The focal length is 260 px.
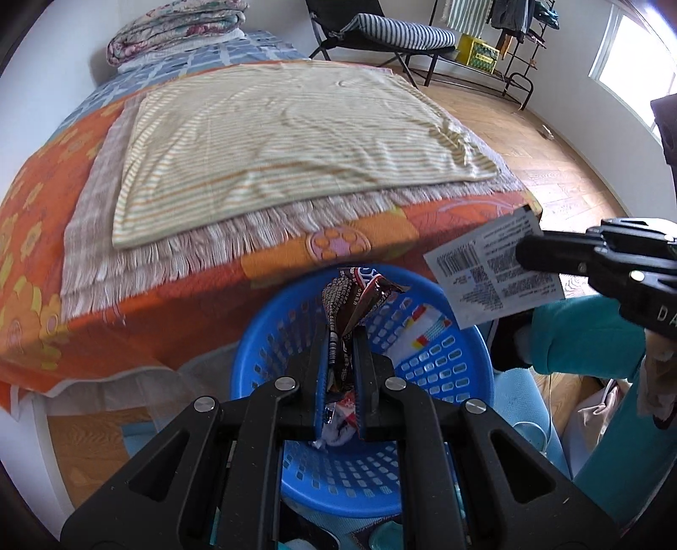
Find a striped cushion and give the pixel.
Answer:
(402, 33)

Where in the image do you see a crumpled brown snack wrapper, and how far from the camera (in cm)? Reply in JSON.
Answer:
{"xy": [360, 291], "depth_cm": 12.5}

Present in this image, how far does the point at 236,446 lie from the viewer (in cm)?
5.1

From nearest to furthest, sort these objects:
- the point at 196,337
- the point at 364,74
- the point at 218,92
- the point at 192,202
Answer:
the point at 192,202
the point at 196,337
the point at 218,92
the point at 364,74

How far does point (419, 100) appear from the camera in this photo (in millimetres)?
442

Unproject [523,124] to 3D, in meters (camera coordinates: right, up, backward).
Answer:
(1.523, 1.185, -1.522)

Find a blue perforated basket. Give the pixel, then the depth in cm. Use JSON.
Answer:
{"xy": [444, 363], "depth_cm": 27.5}

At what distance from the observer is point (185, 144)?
251mm

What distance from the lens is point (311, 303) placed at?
283 millimetres

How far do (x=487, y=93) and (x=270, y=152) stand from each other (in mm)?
2663

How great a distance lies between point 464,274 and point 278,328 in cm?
19.0

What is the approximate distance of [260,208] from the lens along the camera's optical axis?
219 millimetres

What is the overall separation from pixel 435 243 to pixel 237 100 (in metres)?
0.355

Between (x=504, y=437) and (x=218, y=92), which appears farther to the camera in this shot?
(x=218, y=92)

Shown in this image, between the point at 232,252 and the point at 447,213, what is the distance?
0.720 ft

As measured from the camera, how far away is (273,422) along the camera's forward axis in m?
0.060

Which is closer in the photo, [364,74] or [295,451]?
[295,451]

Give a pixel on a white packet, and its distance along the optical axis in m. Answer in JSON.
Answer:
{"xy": [423, 334], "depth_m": 0.287}

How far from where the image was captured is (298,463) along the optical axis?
8.70 inches

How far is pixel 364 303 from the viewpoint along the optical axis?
121 mm

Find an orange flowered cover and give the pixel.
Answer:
(50,270)

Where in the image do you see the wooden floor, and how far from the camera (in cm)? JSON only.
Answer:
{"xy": [550, 169], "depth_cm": 115.0}

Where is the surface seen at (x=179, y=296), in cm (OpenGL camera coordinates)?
(-12.3, -2.2, -17.1)
